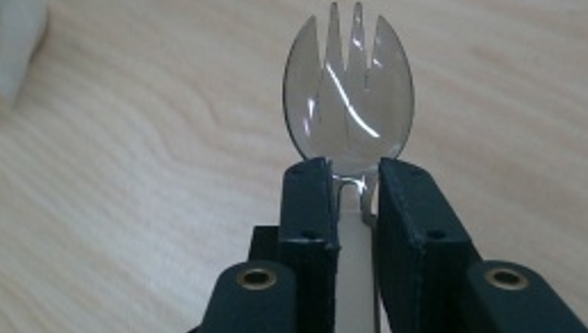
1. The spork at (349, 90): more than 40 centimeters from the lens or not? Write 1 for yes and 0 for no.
0
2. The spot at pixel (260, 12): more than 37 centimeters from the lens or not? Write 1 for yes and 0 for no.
0
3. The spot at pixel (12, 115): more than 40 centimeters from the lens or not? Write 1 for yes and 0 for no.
0
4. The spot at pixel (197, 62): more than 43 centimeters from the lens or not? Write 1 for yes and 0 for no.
0
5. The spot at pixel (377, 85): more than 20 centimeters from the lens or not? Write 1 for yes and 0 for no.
0
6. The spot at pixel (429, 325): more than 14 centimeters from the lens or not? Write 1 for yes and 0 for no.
0
